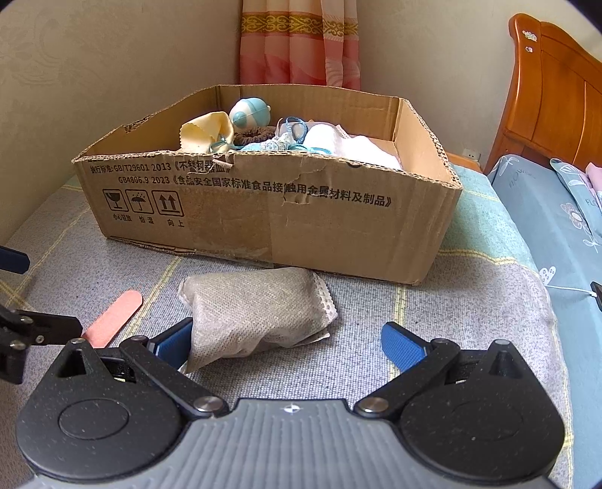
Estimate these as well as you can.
Along the optical axis, what's the offset from the brown scrunchie at (252, 137) to the surface at (382, 71)?
Answer:
59.7 centimeters
Is the blue-and-white ball at (248, 113) in front of the grey pouch at (252, 312), as seen from the camera?
Answer:
No
How far into the scene is the pink strip at (113, 319), counting from the camera?
Answer:
14.9 centimeters
Looking at this photo, what's the depth of the pink curtain at (297, 41)?
Answer:
57.1 centimeters
Quick one: the pale yellow cloth at (205, 131) nearer the lens than the cardboard box at (286, 210)?
Answer:
No
